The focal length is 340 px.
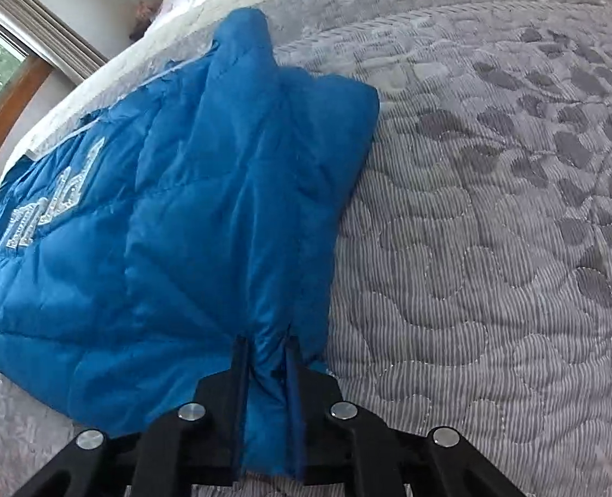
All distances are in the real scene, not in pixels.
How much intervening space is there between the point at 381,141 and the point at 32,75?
2.228 m

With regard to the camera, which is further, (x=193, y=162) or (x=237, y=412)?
(x=193, y=162)

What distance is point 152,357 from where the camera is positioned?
0.415 feet

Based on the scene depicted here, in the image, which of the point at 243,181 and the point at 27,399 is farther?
the point at 27,399

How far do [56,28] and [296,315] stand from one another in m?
2.352

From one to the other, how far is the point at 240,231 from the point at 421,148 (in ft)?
0.324

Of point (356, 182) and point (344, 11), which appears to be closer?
point (356, 182)

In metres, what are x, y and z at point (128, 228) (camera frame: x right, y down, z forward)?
(-0.077, -0.010, 0.132)

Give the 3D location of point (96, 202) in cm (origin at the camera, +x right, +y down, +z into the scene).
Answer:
(-10.6, -2.5, 14.6)

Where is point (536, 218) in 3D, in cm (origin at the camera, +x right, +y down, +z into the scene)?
(10.0, -1.4, 12.0)

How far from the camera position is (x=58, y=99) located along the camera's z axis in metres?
1.489

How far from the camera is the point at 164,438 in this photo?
61 mm

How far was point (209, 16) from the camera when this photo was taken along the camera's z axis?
1.257 ft

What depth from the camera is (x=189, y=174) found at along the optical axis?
13.1 cm

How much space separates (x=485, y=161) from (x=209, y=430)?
15.4 centimetres

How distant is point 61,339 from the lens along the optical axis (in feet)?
0.444

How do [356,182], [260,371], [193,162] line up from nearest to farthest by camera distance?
[260,371], [193,162], [356,182]

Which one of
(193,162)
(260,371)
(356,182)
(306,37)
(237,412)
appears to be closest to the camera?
(237,412)

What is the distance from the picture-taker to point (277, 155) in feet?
0.417

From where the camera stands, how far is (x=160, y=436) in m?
0.061

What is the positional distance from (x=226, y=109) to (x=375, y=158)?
76 mm

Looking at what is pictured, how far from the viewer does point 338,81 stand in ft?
0.503

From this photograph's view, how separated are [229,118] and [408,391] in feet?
0.433
